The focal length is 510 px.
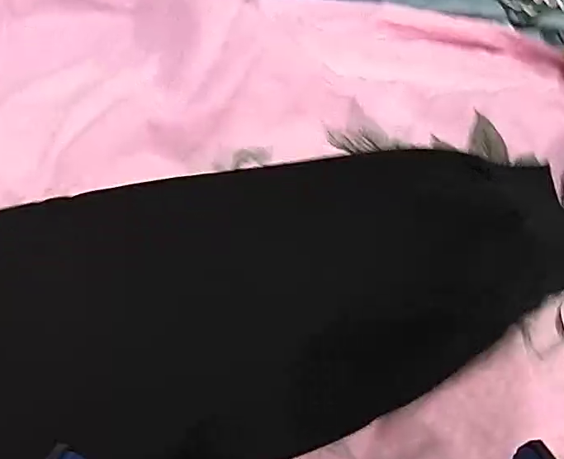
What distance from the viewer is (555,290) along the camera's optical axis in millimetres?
244

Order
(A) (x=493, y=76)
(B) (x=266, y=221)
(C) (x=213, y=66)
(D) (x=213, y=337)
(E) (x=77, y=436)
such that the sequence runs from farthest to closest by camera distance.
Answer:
(A) (x=493, y=76) > (C) (x=213, y=66) > (B) (x=266, y=221) > (D) (x=213, y=337) > (E) (x=77, y=436)

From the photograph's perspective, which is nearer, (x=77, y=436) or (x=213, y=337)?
(x=77, y=436)

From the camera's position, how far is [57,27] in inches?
14.46

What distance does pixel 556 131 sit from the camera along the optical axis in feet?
1.114

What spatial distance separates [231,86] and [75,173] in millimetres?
108

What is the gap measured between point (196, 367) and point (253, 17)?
239 millimetres

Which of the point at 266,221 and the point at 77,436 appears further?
the point at 266,221

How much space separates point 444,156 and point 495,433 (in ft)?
0.517

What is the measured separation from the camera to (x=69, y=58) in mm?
344

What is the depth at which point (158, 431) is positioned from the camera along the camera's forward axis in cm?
18.6

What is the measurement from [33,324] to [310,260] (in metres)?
0.132

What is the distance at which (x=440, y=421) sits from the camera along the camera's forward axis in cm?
19.8

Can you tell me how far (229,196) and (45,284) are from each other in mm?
100

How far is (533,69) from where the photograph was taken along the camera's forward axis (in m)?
0.389

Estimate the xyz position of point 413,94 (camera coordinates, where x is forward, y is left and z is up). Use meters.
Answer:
(0.336, -0.089, 0.095)

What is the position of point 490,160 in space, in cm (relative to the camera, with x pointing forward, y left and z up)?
(30.5, -13.2, 4.7)

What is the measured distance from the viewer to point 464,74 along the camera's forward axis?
0.362m

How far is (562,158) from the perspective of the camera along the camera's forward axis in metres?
0.320

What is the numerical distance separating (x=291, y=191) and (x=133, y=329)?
103mm

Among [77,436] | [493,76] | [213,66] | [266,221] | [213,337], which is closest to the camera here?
[77,436]

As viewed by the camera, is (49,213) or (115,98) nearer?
(49,213)

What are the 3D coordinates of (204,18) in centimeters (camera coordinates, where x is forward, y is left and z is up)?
(32.2, 5.3, 14.4)
